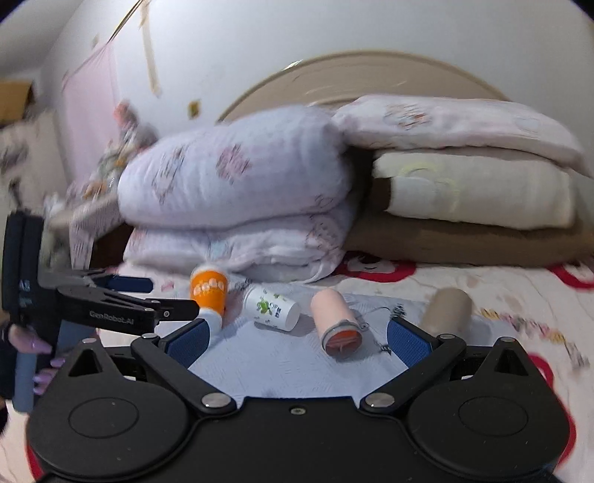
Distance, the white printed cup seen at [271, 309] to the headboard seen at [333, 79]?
Around 81.9 cm.
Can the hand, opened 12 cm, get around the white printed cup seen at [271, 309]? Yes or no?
Yes
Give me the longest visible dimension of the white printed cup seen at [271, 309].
It's 9.8 cm long.
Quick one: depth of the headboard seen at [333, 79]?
Approximately 82.1 cm.
